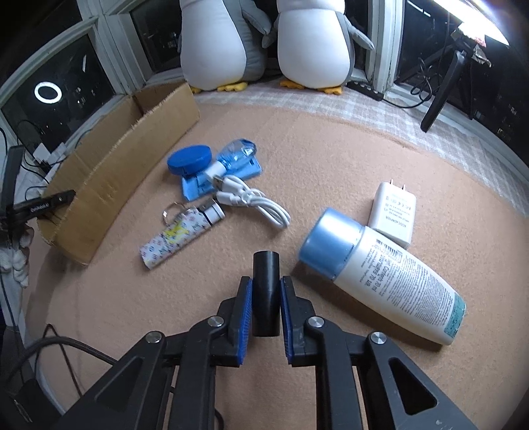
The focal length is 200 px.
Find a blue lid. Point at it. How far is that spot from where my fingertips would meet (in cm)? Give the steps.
Where the fingertips would meet: at (267, 285), depth ≈ 12.9 cm
Blue lid: at (327, 247), depth ≈ 11.6 cm
Forward = object depth - fingertip depth = 11.6 - 12.9 = -1.3 cm
Right of the fingertips ≈ 3.5 cm
Down from the fingertips ≈ -2.6 cm
Total distance = sqrt(forward^2 + right^2 + down^2) = sqrt((-1.3)^2 + 3.5^2 + (-2.6)^2) = 4.5 cm
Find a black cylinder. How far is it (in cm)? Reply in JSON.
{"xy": [265, 284], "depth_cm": 11.2}
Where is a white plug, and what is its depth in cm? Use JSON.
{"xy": [392, 217], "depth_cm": 12.7}
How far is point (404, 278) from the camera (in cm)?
10.1
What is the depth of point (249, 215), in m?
0.168
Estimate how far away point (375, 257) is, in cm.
10.8
